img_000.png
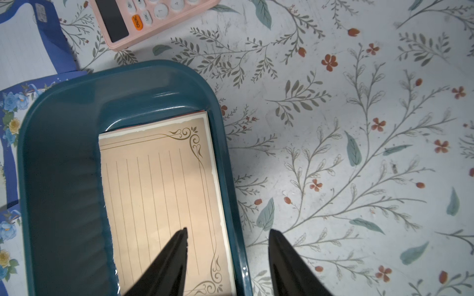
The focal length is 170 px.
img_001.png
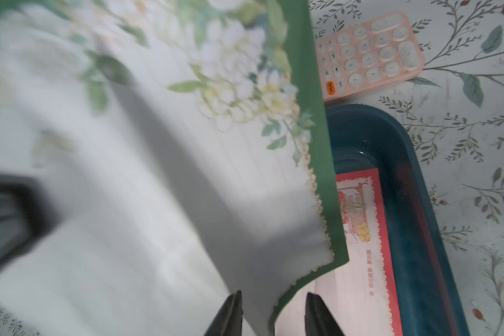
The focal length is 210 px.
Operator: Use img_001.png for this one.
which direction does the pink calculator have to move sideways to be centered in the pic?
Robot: left
